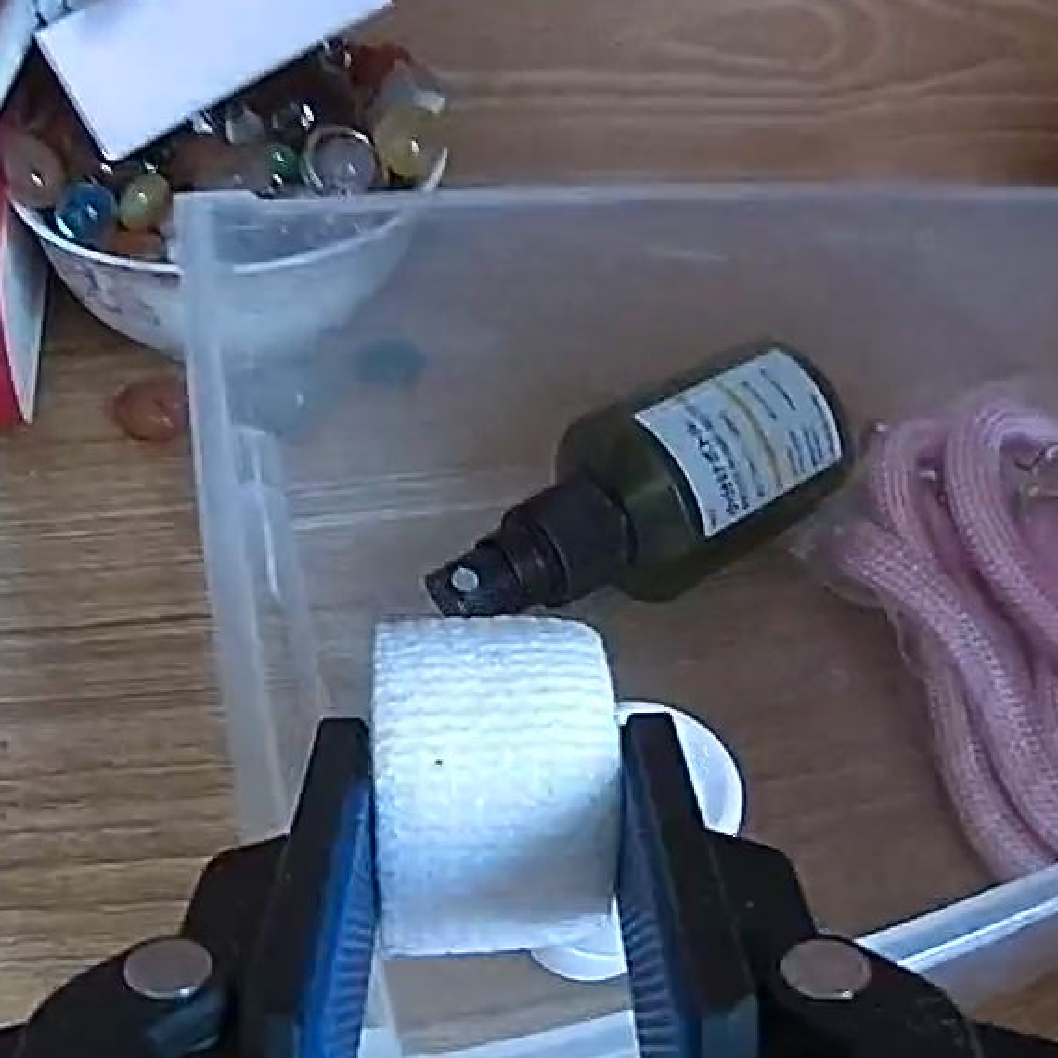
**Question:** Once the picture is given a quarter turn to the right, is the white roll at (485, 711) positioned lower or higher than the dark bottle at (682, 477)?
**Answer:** higher

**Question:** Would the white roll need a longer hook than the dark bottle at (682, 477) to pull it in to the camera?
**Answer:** no

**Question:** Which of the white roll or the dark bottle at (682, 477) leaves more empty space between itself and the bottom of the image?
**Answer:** the dark bottle

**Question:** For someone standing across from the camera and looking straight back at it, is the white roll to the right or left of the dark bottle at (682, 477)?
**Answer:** right

